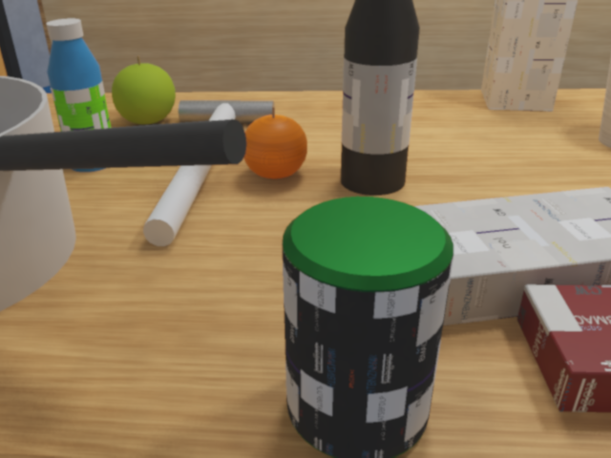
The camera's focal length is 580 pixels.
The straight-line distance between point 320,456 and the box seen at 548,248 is 19.8 centimetres.
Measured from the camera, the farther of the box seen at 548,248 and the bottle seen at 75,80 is the bottle.
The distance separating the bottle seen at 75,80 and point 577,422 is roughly 47.4 centimetres.
